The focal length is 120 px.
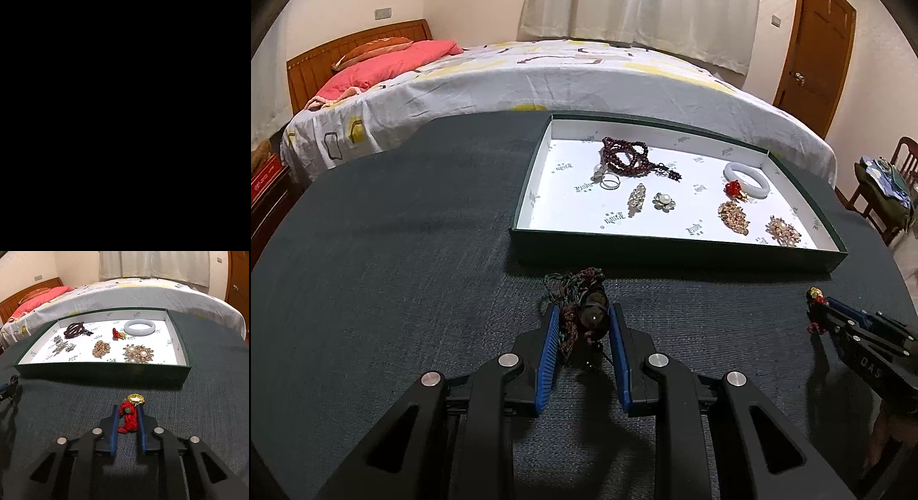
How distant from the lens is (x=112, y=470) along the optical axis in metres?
0.09

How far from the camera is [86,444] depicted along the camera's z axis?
6.2 cm

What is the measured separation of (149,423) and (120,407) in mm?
46

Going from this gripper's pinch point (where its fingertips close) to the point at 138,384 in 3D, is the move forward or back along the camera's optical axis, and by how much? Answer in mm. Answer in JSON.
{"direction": "forward", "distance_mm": 22}

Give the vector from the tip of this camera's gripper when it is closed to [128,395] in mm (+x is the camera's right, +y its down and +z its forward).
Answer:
(0, -17, 13)

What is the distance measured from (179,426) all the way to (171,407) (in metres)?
0.02

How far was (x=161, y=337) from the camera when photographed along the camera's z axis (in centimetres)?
21.6

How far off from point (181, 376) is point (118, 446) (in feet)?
0.34

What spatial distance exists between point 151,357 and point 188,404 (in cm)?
8.8

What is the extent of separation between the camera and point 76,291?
0.81 metres

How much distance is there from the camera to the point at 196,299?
32.5cm

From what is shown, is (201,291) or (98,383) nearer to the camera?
(98,383)

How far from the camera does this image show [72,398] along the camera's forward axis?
145 millimetres

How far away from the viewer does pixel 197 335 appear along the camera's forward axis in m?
0.22

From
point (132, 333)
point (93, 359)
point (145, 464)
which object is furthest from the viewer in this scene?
point (132, 333)

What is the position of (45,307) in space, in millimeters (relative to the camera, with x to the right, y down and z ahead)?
(-495, -428, 512)

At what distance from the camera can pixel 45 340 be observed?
0.27 meters

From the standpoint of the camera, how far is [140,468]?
0.279ft

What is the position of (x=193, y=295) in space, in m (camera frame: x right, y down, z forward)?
(0.266, -0.319, 0.321)

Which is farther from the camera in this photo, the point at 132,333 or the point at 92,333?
the point at 92,333

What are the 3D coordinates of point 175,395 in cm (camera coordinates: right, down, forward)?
(6.2, 2.4, 13.4)

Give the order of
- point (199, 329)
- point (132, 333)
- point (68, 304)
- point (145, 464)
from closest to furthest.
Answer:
point (145, 464) → point (132, 333) → point (199, 329) → point (68, 304)

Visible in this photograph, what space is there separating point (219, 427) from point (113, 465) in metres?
0.13

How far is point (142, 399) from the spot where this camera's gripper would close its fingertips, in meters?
0.02

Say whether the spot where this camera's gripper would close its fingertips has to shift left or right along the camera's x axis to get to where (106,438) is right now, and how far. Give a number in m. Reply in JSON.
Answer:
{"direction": "left", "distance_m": 0.018}

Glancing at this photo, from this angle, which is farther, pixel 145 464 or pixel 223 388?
pixel 223 388

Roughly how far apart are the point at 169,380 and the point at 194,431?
67 millimetres
